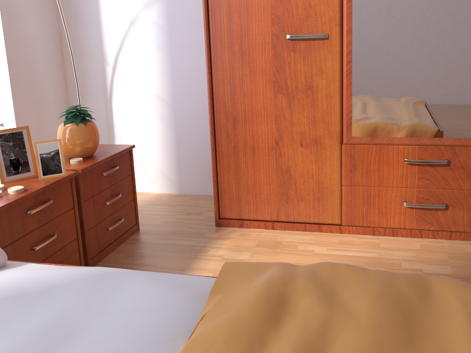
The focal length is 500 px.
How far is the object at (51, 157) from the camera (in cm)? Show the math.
Endpoints: (46, 140), (52, 177)
Actual size: about 13.6 cm
Size in pixels = sqrt((52 - 46)^2 + (177 - 140)^2) = 37 px
Distance = focal length * actual size / size in pixels = 500 * 13.6 / 37 = 183.8 cm
